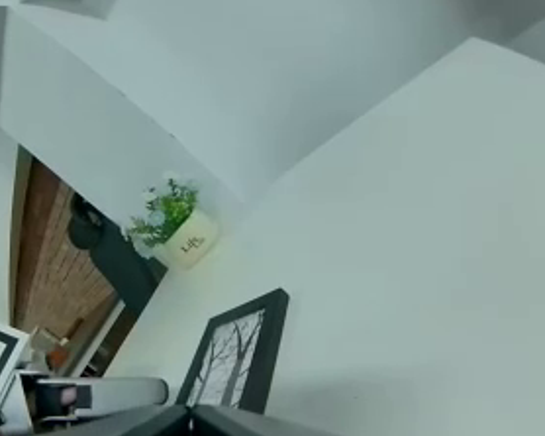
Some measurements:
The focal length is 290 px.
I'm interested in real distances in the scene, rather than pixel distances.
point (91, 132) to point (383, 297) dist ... 719 mm
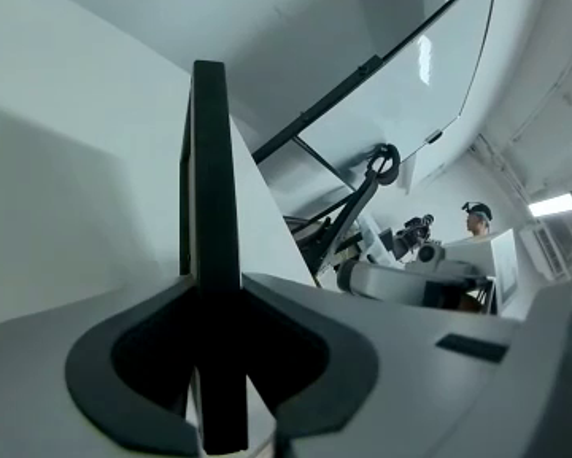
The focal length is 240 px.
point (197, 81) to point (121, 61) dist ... 285 mm
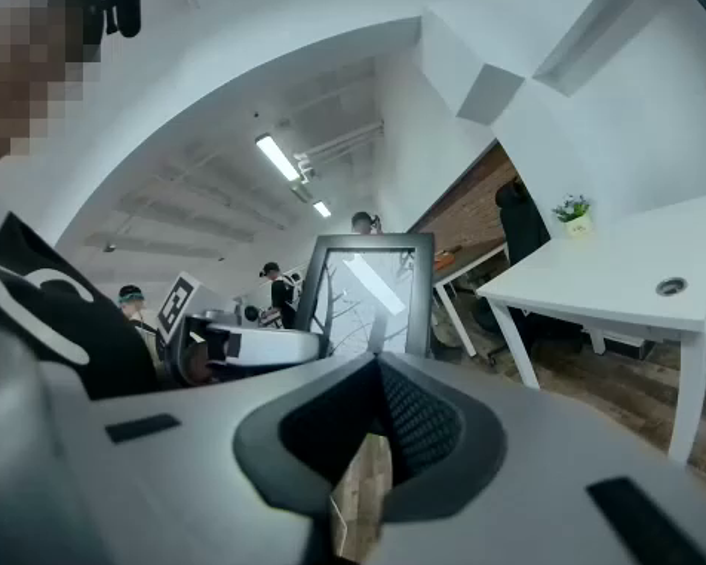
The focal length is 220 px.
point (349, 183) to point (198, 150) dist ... 3192 mm
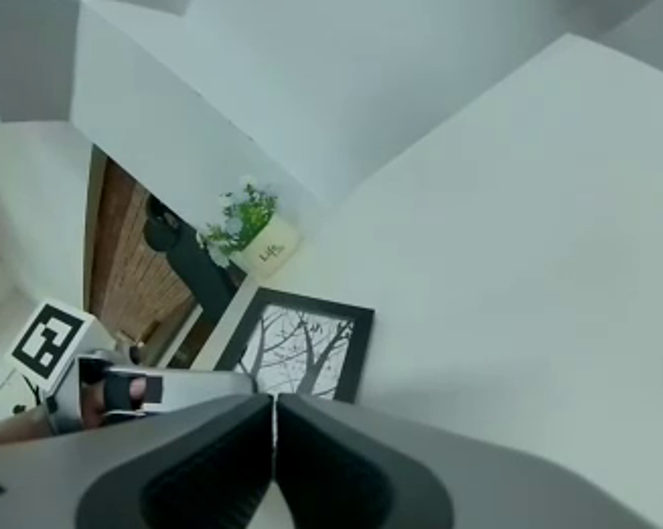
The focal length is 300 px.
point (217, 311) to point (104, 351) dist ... 909 mm
